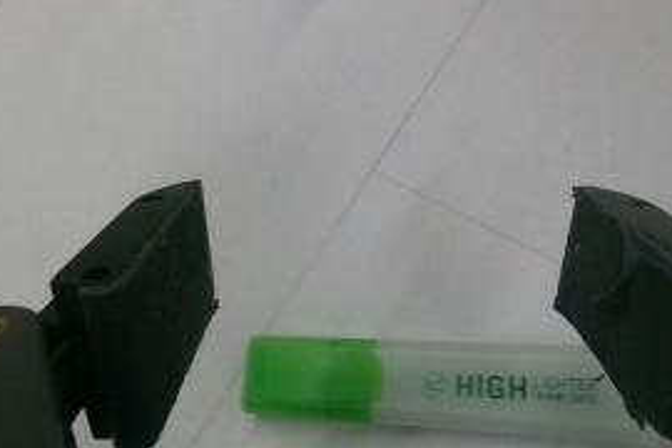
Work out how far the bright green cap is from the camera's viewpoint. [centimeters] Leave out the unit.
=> 15.6
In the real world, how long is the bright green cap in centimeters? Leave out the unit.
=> 4.0
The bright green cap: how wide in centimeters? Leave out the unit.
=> 2.2
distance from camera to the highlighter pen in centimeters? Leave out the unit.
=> 14.5
